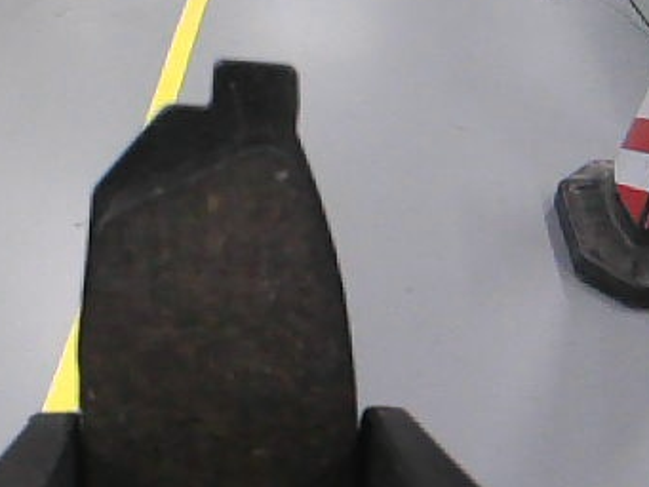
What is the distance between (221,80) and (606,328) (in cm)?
154.0

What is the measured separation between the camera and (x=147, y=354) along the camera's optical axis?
123 millimetres

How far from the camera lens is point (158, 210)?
0.129 m

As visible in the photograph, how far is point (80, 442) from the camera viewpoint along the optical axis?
12.2cm

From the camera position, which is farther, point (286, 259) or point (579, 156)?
point (579, 156)

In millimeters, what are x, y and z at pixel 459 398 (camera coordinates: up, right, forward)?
(-238, 205, 1471)

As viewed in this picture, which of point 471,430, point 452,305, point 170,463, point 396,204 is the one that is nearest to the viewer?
point 170,463

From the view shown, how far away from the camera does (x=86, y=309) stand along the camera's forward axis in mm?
124

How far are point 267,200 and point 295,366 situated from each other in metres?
0.024

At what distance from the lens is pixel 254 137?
0.440 feet

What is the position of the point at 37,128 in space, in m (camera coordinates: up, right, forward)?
(0.256, -0.636, 2.029)

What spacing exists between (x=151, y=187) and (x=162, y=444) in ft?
0.117

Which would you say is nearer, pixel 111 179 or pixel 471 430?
pixel 111 179

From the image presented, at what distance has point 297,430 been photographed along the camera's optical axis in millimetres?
123

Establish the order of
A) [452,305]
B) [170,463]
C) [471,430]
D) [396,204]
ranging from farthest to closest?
1. [396,204]
2. [452,305]
3. [471,430]
4. [170,463]

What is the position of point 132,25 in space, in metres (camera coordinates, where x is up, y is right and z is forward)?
(0.571, -0.501, 2.418)

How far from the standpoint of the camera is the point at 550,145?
2.021 meters

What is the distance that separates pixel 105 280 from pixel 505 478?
1.303 m

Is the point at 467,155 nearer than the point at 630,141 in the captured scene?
No

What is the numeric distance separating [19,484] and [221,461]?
35 millimetres

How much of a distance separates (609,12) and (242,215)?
8.324 feet

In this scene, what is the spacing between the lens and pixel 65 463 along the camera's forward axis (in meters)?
0.103

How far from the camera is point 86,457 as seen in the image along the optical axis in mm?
121
